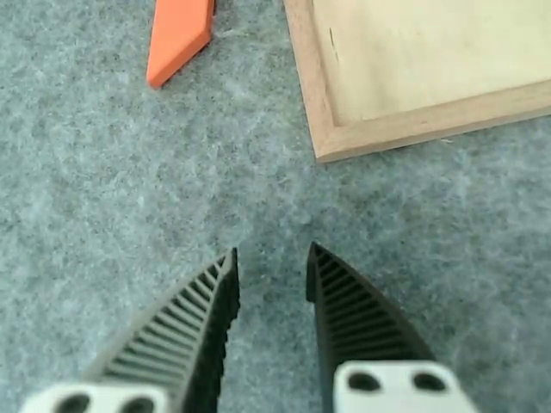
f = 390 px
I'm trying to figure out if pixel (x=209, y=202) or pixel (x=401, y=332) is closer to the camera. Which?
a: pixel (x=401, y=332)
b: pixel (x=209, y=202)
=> a
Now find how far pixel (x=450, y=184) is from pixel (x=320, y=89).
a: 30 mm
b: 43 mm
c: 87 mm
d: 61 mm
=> d
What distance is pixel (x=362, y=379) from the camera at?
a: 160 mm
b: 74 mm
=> b
